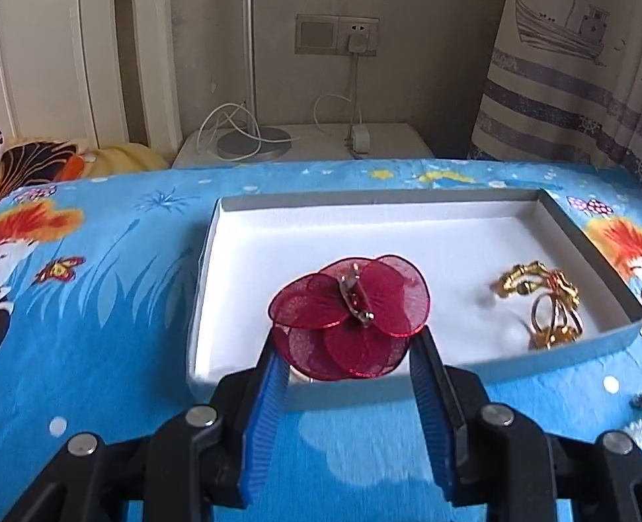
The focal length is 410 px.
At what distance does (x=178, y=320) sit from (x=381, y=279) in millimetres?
179

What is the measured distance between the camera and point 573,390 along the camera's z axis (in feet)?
0.69

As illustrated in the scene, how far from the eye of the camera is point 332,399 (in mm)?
201

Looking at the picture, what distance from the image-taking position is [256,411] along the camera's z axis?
0.08 metres

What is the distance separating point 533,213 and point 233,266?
0.886ft

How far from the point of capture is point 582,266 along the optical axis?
280mm

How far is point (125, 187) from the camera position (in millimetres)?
365

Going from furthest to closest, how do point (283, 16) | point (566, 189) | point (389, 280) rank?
point (283, 16)
point (566, 189)
point (389, 280)

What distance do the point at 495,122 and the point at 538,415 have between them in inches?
22.25

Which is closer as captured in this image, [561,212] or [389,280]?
[389,280]

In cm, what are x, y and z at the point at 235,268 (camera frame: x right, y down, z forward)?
(-6.2, 0.6, 29.2)

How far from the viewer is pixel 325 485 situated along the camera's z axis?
0.18 meters

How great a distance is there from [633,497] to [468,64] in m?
0.96

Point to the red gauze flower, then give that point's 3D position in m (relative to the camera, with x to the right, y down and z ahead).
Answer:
(350, 324), at (0.008, 0.017, 0.108)

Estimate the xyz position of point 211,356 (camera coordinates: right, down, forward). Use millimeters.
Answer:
(-65, 56, 231)

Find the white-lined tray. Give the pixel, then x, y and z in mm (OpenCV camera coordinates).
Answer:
(221, 261), at (-72, 1, 290)

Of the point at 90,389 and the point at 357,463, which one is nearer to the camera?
the point at 357,463

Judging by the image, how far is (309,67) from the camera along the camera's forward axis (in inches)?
31.48

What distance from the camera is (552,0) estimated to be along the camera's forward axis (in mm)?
464
